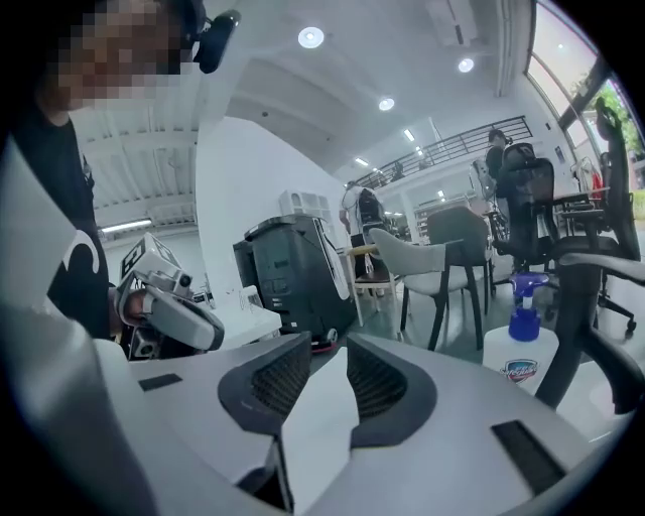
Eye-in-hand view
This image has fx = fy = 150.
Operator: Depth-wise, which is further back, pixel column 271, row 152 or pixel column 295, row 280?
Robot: That's pixel column 271, row 152.
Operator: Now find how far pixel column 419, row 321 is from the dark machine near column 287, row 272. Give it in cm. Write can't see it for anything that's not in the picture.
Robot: Roughly 111 cm.
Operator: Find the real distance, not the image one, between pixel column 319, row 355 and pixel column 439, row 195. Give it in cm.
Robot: That's roughly 638 cm.
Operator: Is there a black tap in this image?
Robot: no
